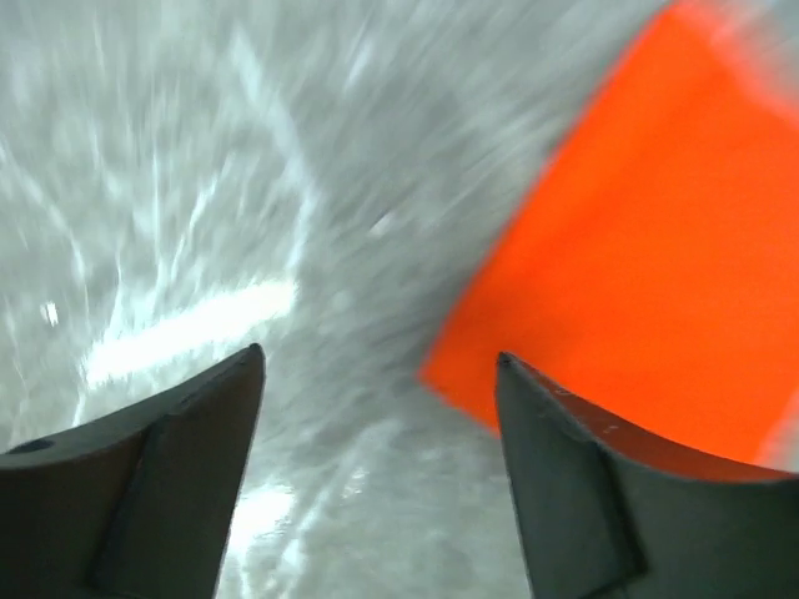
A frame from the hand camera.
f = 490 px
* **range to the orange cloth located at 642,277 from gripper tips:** 0.201 metres
